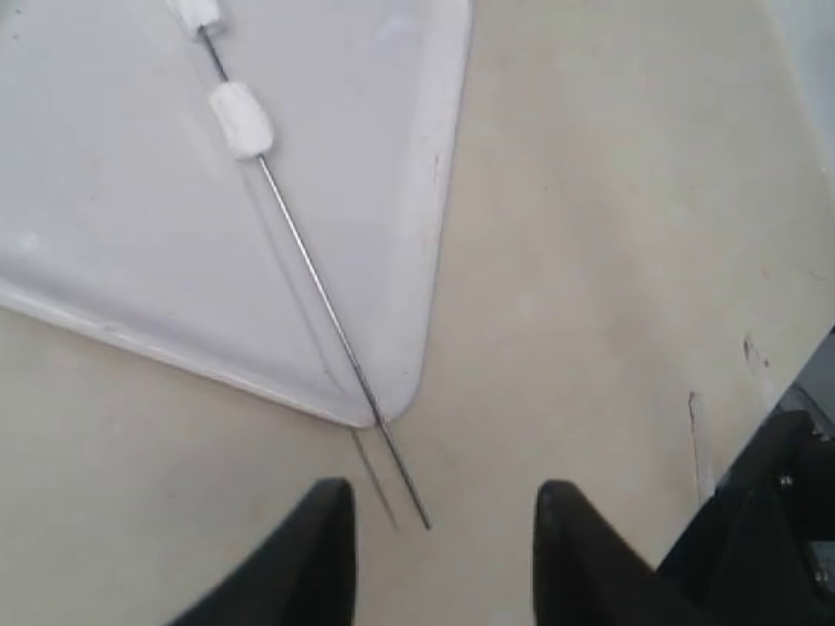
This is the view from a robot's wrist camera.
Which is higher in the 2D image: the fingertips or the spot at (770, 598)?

the fingertips

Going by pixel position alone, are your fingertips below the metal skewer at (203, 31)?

yes

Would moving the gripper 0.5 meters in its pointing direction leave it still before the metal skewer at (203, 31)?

no

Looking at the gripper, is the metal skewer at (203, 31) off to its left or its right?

left

